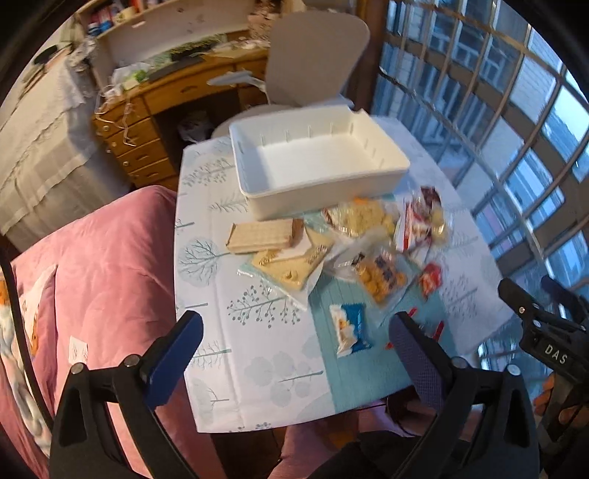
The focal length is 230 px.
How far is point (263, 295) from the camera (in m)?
0.363
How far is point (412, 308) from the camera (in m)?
0.342
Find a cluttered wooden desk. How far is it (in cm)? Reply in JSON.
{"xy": [154, 122], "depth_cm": 92.7}
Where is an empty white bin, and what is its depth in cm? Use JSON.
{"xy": [316, 162], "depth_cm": 49.4}
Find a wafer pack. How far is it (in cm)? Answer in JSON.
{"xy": [263, 235], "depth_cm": 37.6}
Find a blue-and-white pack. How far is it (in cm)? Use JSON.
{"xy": [350, 329], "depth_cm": 30.7}
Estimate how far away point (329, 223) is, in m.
0.402
